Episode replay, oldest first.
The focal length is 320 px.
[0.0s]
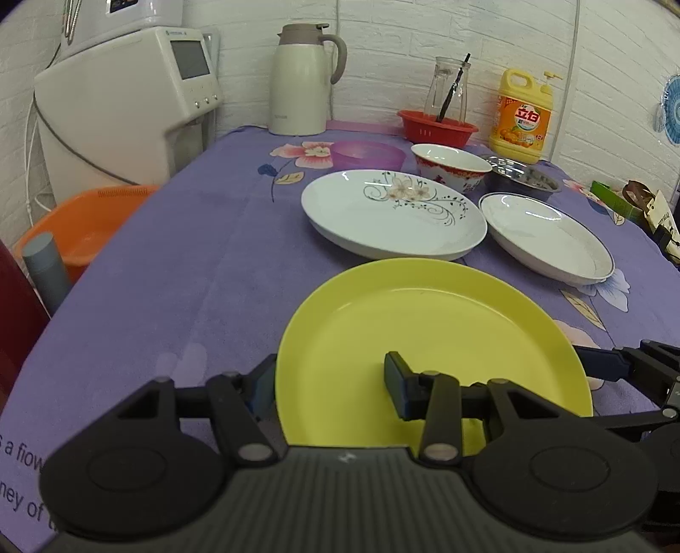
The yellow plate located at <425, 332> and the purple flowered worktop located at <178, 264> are 20.4 cm apart.
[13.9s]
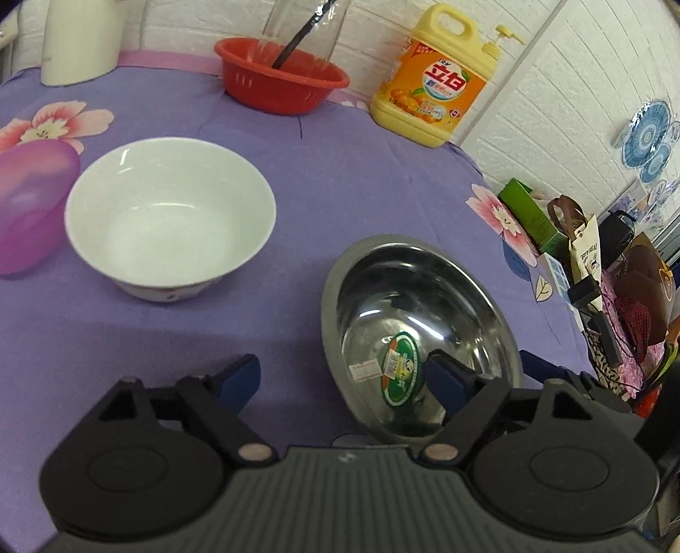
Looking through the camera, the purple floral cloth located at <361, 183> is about 31.6 cm away.
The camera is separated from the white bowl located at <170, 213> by 17.0 cm.
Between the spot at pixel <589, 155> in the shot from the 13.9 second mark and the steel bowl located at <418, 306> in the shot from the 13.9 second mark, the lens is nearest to the steel bowl located at <418, 306> in the shot from the 13.9 second mark.
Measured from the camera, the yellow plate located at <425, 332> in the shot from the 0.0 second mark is 18.3 cm away.
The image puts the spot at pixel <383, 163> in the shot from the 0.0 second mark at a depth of 36.3 cm.
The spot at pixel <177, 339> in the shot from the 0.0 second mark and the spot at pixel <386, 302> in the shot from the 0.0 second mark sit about 13.8 cm from each other.
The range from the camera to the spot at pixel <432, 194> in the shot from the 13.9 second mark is 37.2 cm.
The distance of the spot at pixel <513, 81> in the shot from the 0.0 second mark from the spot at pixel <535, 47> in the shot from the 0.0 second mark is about 17.6 cm.
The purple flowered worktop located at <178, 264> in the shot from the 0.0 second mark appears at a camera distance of 24.1 cm.
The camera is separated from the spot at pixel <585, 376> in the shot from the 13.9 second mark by 20.2 cm.
